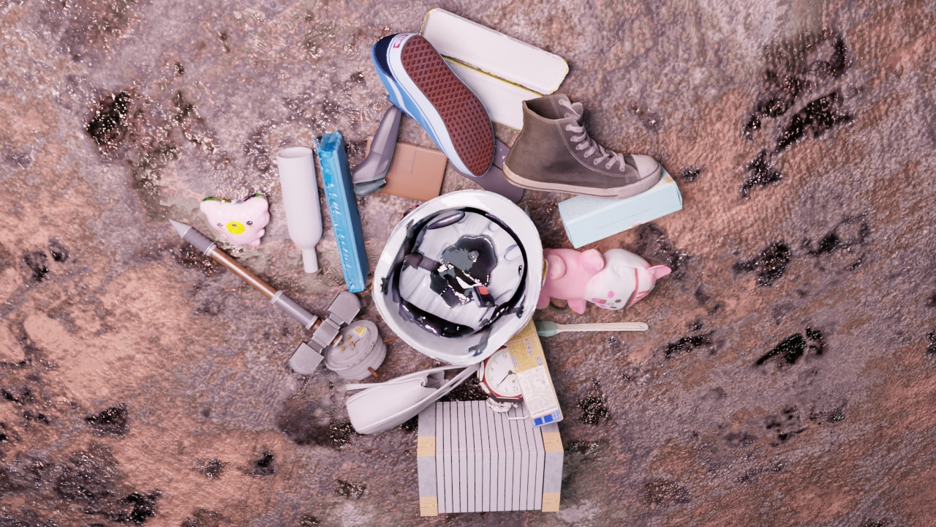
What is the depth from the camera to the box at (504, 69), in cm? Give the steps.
Edge pixels: (421, 27), (561, 83)
True size parallel to the image plane ~ 21.1 cm
Size in pixels = sqrt((561 - 421)**2 + (83 - 27)**2) = 151 px
Focal length ~ 670 px
Depth = focal length * true size / size in pixels = 670 * 21.1 / 151 = 93.6 cm
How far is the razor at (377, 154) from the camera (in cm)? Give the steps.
Edge pixels: (402, 112), (356, 194)
True size parallel to the image plane ~ 13.6 cm
Size in pixels = sqrt((402 - 356)**2 + (194 - 112)**2) = 94 px
Depth = focal length * true size / size in pixels = 670 * 13.6 / 94 = 96.9 cm
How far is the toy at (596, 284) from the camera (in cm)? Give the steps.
Edge pixels: (545, 272), (670, 272)
True size parallel to the image plane ~ 19.9 cm
Size in pixels = 670 - 545 = 125 px
Depth = focal length * true size / size in pixels = 670 * 19.9 / 125 = 106.7 cm
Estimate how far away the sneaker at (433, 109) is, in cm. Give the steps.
Edge pixels: (380, 39), (491, 165)
True size parallel to the image plane ~ 23.3 cm
Size in pixels = sqrt((491 - 380)**2 + (165 - 39)**2) = 168 px
Depth = focal length * true size / size in pixels = 670 * 23.3 / 168 = 92.9 cm
